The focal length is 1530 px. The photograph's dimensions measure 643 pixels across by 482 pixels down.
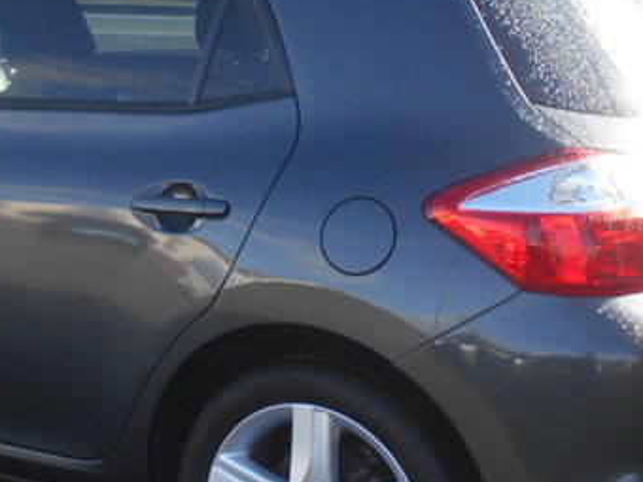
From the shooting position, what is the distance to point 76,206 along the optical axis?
11.2 ft

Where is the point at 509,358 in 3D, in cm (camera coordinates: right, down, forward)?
(36, 22, 306)

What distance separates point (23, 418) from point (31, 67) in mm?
849

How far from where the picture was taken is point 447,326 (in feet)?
10.1

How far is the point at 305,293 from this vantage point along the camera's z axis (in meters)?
3.18

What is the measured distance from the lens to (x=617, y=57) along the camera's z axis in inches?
137

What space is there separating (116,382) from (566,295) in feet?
3.42

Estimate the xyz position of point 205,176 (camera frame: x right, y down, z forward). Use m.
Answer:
(-0.25, -0.14, 3.31)

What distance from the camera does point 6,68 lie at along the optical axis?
145 inches

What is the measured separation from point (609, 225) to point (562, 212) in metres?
0.10

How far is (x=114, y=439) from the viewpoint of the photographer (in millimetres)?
3542

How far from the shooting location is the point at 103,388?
3.51 meters

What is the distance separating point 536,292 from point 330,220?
0.43 metres

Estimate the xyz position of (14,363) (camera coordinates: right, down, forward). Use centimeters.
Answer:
(-73, 29, 361)

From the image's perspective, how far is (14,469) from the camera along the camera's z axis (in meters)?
3.72

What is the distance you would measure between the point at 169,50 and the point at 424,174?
73 centimetres

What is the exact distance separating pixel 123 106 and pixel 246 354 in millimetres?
632

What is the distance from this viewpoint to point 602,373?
3.05 meters
